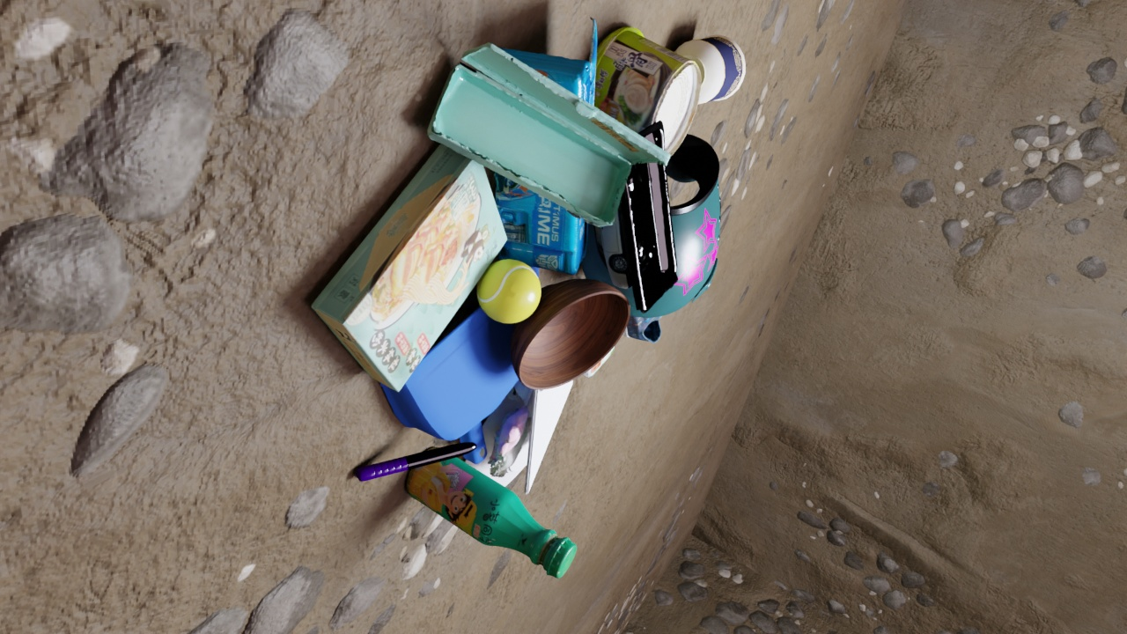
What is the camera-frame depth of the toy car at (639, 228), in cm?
88.4
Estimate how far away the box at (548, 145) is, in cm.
67.6
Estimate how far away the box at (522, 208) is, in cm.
82.1
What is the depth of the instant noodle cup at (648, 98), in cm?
92.3
